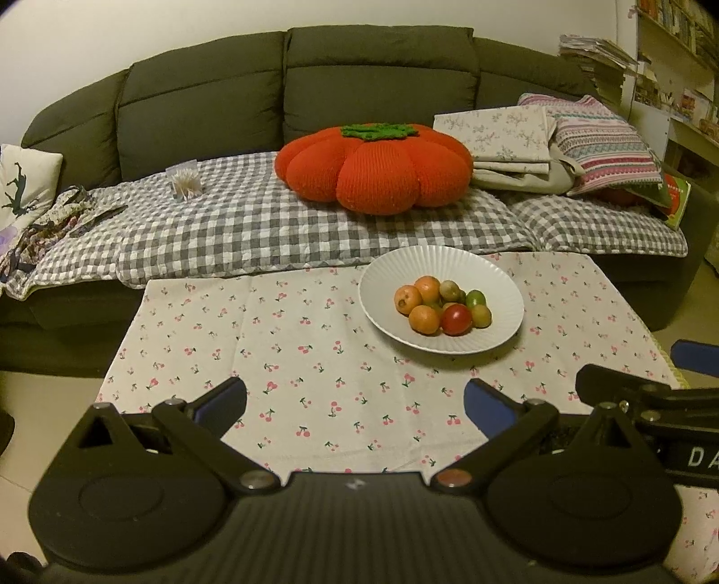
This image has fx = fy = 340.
> What distance is the cherry-print cloth seen at (270, 342) from the camera at?
I'd say 15.8 in.
> Where in the image do you see a sofa, and how far from the camera (in inches)?
(202, 90), 30.7 in
